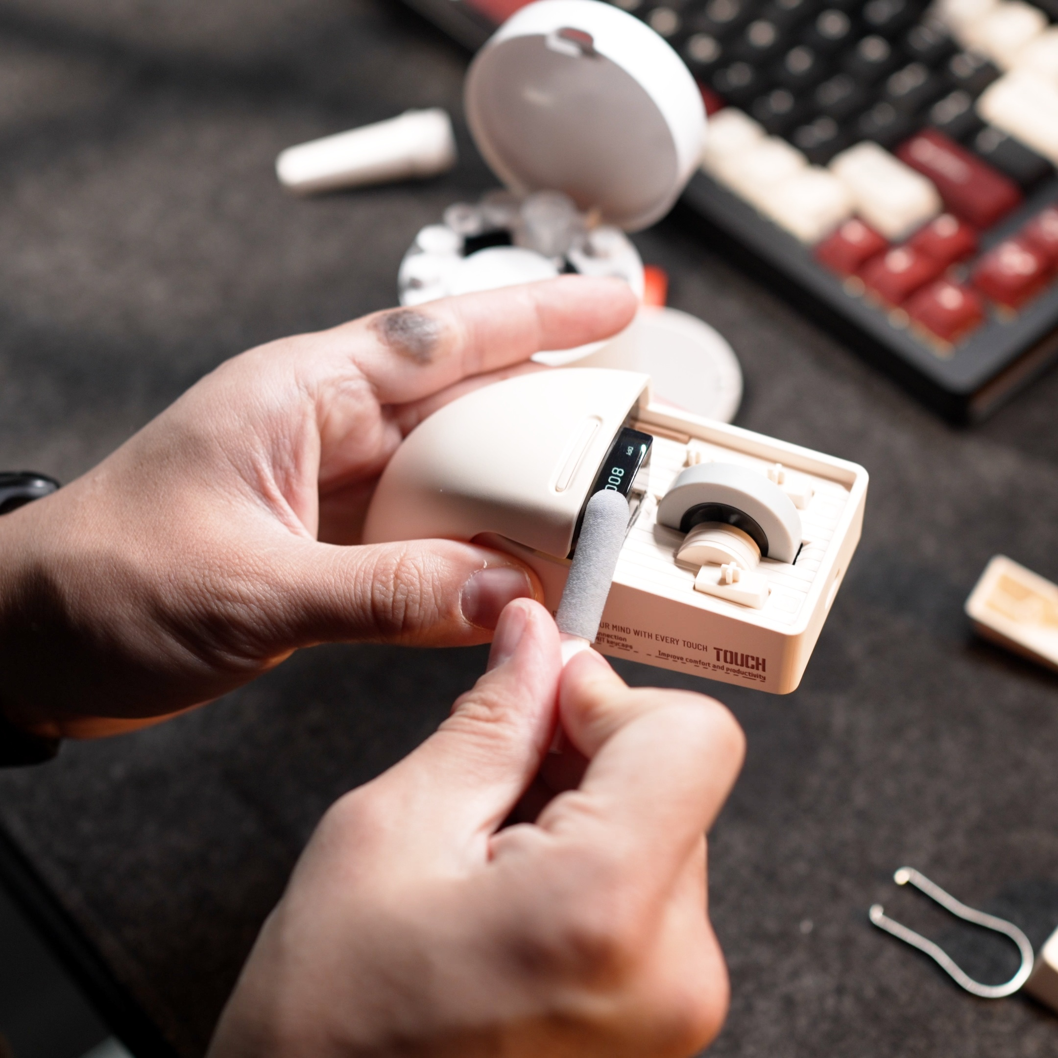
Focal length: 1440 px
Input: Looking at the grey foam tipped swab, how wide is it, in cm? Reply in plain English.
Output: 0.8 centimetres
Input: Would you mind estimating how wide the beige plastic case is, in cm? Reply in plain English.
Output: Probably around 5.3 centimetres.
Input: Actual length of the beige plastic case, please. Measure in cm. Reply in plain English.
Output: I'd say 9.4 centimetres.
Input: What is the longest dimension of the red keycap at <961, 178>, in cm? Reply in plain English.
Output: 3.7 centimetres.
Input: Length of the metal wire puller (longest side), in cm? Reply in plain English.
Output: It comes to about 4.0 centimetres.
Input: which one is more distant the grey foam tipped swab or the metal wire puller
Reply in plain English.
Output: The metal wire puller is the more distant one.
